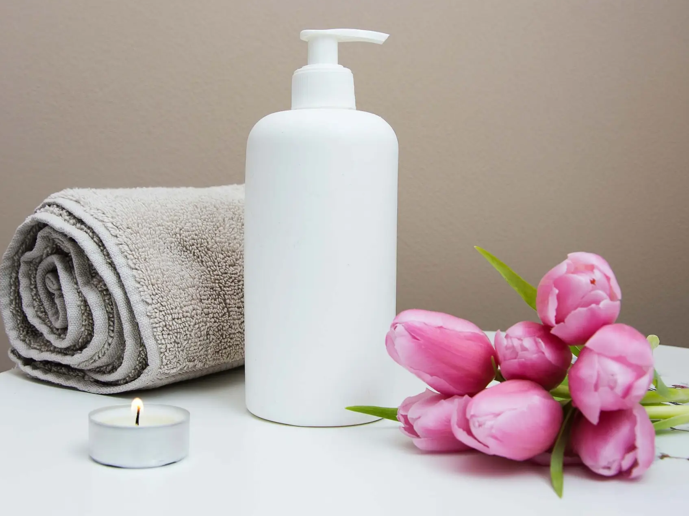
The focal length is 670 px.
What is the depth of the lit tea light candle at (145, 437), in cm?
34.7
